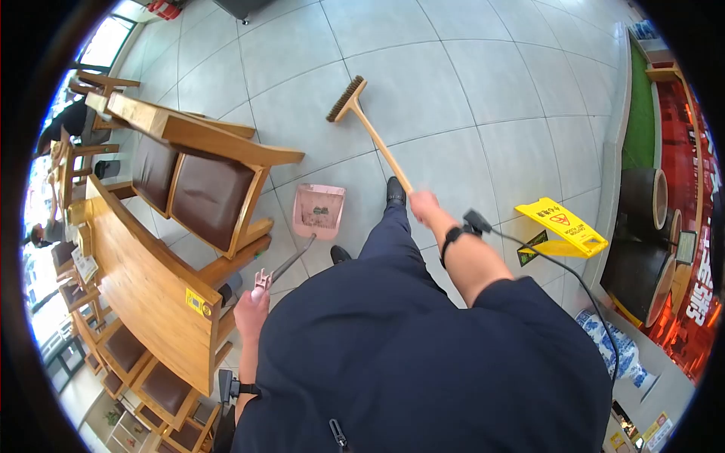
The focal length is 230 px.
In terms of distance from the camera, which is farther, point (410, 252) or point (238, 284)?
point (238, 284)

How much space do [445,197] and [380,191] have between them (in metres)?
0.367

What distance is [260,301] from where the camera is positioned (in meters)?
0.449

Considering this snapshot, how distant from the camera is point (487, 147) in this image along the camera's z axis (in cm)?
117.6

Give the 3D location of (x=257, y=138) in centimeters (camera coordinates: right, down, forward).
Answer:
(-69.5, -61.9, 113.9)

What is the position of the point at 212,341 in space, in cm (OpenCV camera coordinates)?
(-59.1, 35.4, 63.0)

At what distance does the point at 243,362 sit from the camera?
14.03 inches

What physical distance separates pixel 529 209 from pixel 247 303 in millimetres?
1456

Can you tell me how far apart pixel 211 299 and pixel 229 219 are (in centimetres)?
35.2

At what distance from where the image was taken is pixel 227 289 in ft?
3.799

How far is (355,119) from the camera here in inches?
44.04

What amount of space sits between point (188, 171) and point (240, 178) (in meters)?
0.246

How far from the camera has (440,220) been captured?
470 mm

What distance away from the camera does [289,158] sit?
100.3cm

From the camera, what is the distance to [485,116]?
1110mm

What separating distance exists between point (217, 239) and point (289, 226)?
18.64 inches

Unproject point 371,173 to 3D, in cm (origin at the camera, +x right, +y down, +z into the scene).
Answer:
(-2.2, -37.7, 121.0)

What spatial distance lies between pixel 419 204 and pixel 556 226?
98.1 centimetres

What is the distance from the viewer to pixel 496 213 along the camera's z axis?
4.208 feet
